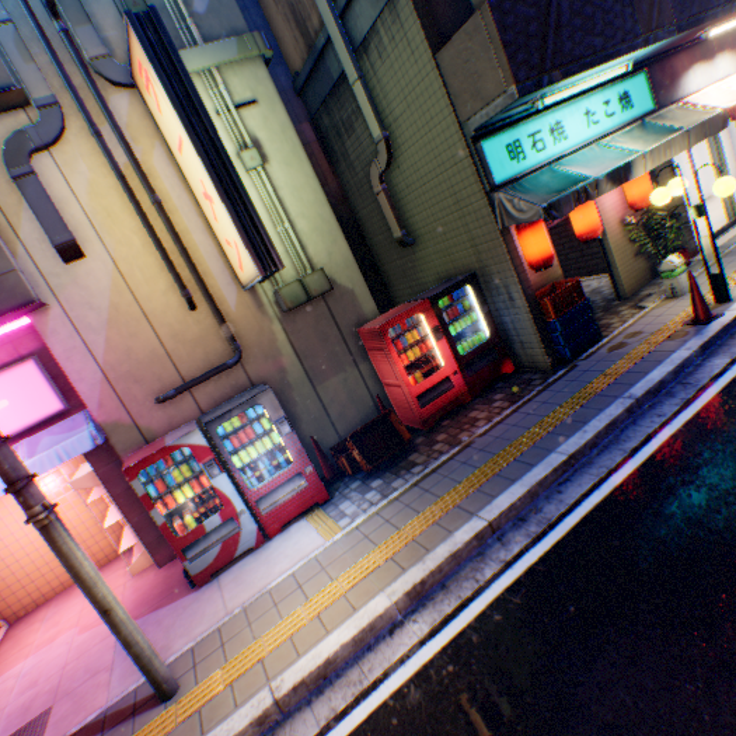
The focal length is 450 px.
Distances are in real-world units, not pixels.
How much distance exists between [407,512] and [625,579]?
2.64 m

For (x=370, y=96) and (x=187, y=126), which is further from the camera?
(x=370, y=96)

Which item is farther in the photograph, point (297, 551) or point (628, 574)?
point (297, 551)

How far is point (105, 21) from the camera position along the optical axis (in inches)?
257

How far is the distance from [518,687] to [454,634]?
76 centimetres

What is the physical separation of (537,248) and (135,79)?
6743mm

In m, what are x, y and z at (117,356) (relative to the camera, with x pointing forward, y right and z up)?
(6.70, -3.81, 0.17)

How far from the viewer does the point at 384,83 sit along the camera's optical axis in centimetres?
798

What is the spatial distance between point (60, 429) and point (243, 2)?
9.66 meters

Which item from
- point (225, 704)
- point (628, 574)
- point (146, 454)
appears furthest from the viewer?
point (146, 454)

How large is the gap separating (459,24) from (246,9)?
5.43 metres

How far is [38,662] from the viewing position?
256 inches

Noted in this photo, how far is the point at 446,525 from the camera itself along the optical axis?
17.5ft

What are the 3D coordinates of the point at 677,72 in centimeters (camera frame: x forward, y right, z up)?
(923, 623, 596)

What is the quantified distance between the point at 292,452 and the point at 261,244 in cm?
312

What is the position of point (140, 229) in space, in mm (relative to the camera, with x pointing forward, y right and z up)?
(6798, -3486, 2123)

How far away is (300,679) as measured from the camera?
4.17 m

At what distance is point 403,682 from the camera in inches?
155

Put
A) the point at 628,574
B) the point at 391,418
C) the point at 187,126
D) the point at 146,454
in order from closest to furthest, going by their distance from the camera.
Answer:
the point at 628,574 < the point at 187,126 < the point at 146,454 < the point at 391,418

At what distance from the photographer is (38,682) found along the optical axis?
6029mm

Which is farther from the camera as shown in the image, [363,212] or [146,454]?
[363,212]

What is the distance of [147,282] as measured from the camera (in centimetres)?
686

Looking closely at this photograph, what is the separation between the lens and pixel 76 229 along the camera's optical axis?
6.44 metres
